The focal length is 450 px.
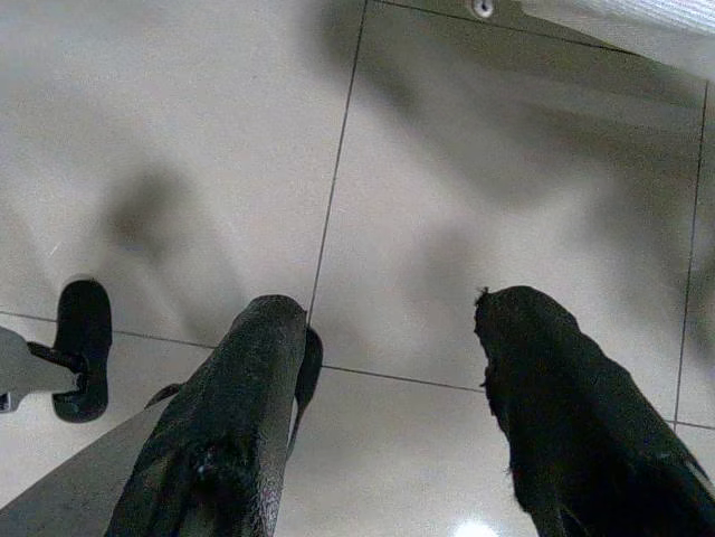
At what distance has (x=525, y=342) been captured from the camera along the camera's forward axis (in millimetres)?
82

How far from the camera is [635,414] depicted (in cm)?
6.3

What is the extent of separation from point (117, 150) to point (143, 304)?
0.743 feet

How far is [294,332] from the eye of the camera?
0.303ft

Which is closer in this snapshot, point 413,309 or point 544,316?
point 544,316

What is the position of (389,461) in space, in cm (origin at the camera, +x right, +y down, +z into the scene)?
(4.6, 27.9, 64.4)

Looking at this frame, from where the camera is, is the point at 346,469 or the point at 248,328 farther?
the point at 346,469

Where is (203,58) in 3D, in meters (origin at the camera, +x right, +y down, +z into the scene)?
(-0.228, -0.307, 0.673)

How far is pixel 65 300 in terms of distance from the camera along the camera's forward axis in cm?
61.9

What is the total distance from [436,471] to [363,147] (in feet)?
1.577

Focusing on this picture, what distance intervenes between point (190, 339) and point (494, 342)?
61.1 centimetres

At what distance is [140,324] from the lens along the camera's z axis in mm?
637

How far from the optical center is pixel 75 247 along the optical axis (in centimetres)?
63.8

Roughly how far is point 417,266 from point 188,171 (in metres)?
0.360

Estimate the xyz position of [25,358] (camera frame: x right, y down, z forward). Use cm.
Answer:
(-34.8, 9.8, 47.5)

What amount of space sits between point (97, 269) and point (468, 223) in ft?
1.762

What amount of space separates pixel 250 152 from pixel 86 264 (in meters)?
0.280

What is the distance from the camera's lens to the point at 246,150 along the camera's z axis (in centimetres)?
66.2

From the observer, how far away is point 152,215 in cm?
64.6

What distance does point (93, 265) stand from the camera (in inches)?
25.10

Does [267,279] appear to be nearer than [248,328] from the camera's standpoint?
No
